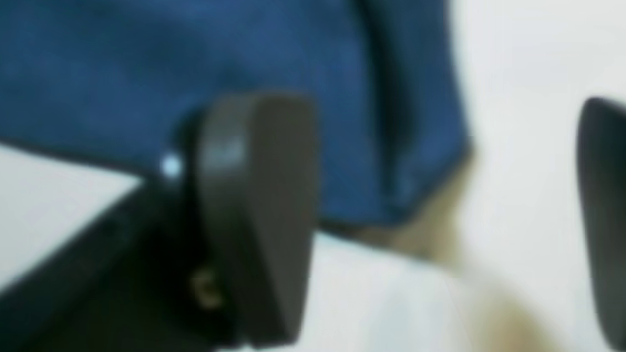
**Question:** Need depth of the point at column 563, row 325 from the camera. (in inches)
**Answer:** 6.6 inches

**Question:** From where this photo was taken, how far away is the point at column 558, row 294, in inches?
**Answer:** 6.6 inches

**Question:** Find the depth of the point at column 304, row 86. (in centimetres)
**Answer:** 19.4 centimetres

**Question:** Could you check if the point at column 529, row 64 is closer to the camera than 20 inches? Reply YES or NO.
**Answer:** YES

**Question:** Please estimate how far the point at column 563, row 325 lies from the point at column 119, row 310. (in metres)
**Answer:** 0.135 metres

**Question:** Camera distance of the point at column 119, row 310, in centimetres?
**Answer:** 7.5 centimetres

